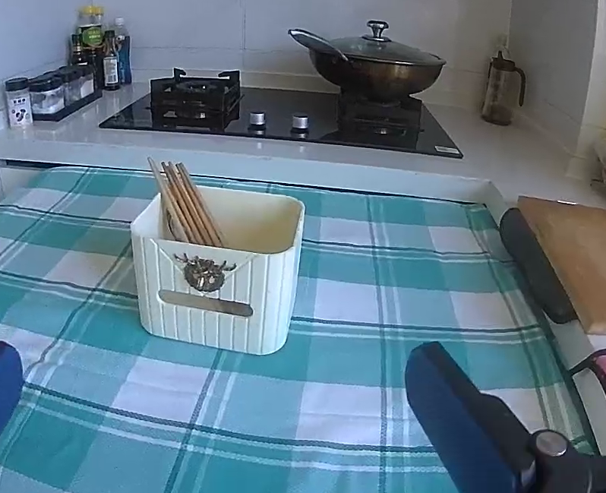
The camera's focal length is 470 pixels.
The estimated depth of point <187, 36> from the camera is 122 centimetres.
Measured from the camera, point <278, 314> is 45 centimetres away.
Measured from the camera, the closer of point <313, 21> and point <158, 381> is point <158, 381>.
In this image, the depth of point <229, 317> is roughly 45 centimetres.
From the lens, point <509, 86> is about 110 centimetres away.
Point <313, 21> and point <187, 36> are 37 centimetres apart.
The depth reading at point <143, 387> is 41 centimetres.
